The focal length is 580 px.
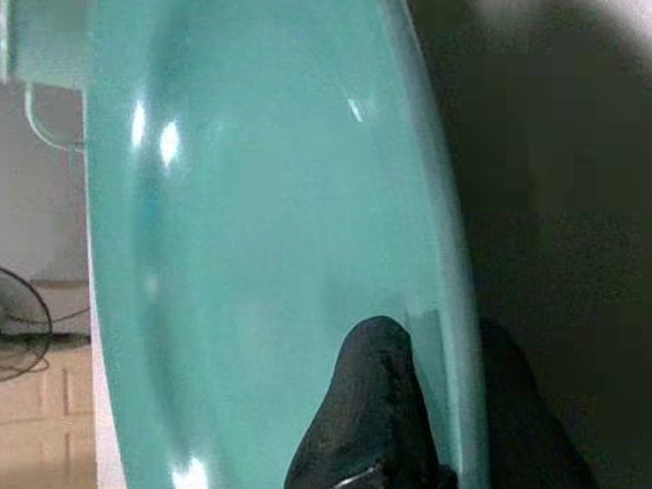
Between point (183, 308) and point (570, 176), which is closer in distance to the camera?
point (570, 176)

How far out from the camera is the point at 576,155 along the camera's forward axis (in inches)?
3.64

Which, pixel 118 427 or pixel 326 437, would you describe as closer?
pixel 326 437

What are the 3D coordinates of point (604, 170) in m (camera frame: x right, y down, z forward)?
(0.044, -0.012, 0.088)

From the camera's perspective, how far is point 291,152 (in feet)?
0.414

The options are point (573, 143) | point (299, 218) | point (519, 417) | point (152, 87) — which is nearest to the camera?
point (519, 417)

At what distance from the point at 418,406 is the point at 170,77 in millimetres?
140

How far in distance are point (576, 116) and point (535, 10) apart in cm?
2.1

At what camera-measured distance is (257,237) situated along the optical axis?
0.487 ft

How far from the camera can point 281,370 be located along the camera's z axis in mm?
145

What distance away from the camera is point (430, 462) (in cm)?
6.3

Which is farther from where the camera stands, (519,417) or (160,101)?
(160,101)

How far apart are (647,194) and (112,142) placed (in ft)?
0.571

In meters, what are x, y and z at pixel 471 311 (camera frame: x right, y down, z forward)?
(0.014, 0.006, 0.055)

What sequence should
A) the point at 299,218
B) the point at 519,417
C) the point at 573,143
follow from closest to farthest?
the point at 519,417
the point at 573,143
the point at 299,218

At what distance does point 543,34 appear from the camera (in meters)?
0.098

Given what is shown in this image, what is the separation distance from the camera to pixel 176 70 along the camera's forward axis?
17.2 cm

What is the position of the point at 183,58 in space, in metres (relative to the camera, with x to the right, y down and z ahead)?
(-0.039, -0.051, 0.166)

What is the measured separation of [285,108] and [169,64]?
6.5 centimetres

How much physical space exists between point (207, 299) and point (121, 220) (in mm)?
51

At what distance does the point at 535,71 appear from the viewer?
0.099m

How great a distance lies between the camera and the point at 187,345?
7.94 inches

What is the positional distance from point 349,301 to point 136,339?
0.126 m
